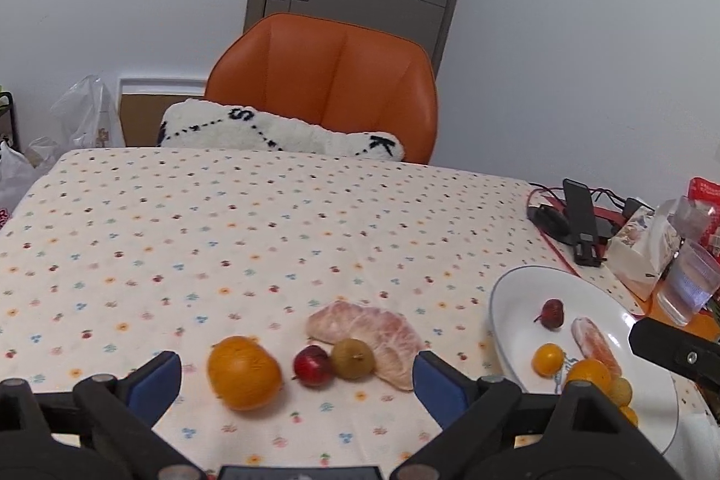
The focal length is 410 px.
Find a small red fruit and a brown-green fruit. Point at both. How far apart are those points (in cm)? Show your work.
Small red fruit: pixel (313, 366), depth ≈ 23.4 cm
Brown-green fruit: pixel (353, 358), depth ≈ 24.2 cm
Gap in the image plane ≈ 2.5 cm
Depth gap = 24.2 − 23.4 = 0.8 cm
Total distance = √(gap in the image plane² + depth gap²) = √(2.5² + 0.8²) = 2.6 cm
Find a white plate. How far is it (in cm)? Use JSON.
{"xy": [511, 299], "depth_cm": 30.5}
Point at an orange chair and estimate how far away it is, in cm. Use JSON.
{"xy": [331, 81], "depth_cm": 80.2}
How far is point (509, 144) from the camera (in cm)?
126.1
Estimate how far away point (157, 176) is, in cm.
42.0
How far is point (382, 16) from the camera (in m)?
1.485
